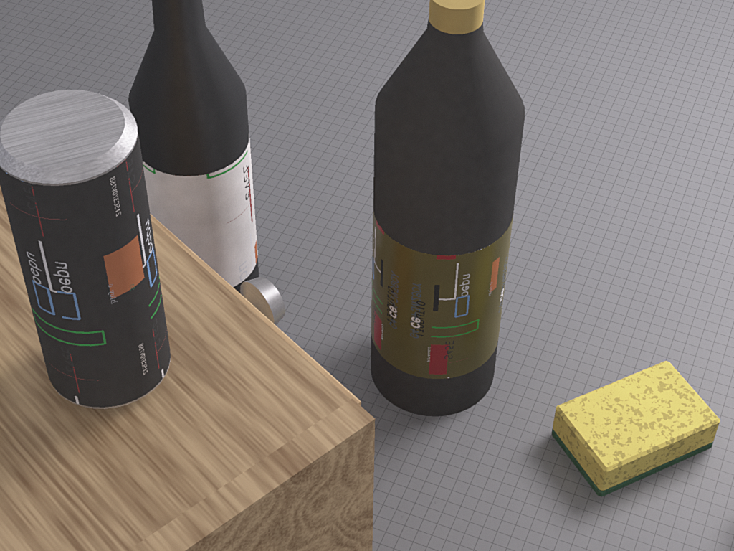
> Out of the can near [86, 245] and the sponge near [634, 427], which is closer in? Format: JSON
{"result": "can"}
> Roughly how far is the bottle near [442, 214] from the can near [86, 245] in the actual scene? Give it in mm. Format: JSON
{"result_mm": 321}
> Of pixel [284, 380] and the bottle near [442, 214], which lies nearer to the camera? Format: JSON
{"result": "pixel [284, 380]"}
